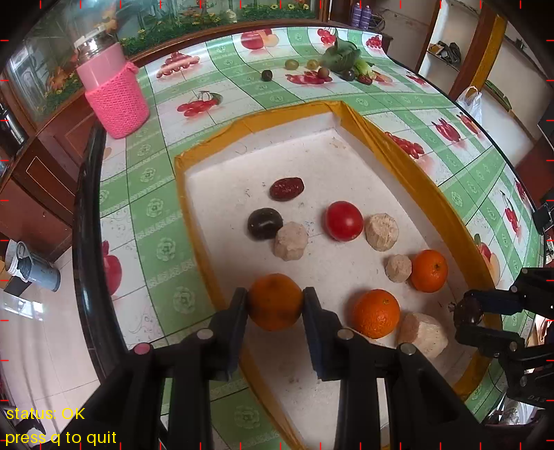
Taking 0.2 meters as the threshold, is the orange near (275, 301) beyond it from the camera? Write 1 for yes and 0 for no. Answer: 0
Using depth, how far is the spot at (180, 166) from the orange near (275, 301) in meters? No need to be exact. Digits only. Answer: 0.14
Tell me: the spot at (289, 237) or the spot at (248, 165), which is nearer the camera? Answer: spot at (289, 237)
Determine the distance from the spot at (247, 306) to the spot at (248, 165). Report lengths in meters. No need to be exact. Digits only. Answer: 0.14
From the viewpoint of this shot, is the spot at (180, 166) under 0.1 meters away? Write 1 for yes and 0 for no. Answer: 0
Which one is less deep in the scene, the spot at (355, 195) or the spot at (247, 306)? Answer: spot at (247, 306)
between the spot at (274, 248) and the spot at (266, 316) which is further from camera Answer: spot at (274, 248)
